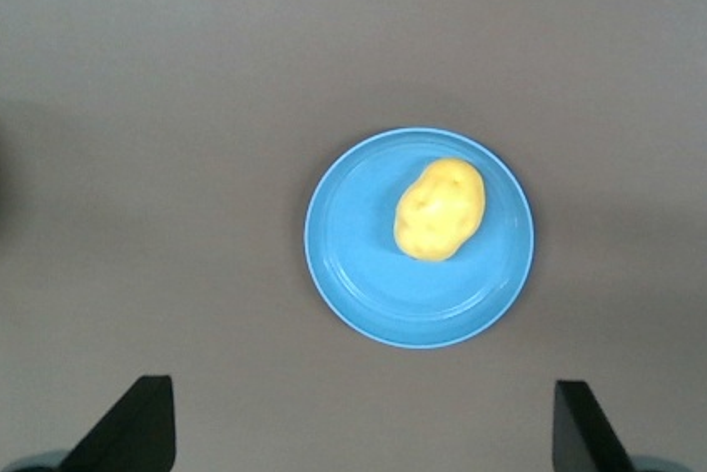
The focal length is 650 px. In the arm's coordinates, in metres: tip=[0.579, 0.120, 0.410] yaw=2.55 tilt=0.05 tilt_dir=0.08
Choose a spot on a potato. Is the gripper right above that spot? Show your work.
Potato: pixel (441, 205)
Spot straight below the gripper: (413, 158)
Offset right in the image: about 0.023 m
Offset up in the image: about -0.033 m
Image right, in the arm's axes = (cos(yaw), sin(yaw)) = (cos(2.55), sin(2.55)) = (-0.830, 0.558)
Image up, in the arm's axes = (-sin(yaw), cos(yaw)) = (-0.558, -0.830)
Move = offset right * image right + offset up * image up = 0.023 * (-0.830, 0.558) + (-0.033) * (-0.558, -0.830) = (-0.001, 0.040) m
New position = tip + move = (0.579, 0.120) + (-0.001, 0.040) = (0.578, 0.160) m
Length of the move = sqrt((-0.001)^2 + 0.040^2) = 0.040 m
Lined up (within 0.02 m)? 0.040 >= 0.02, so no
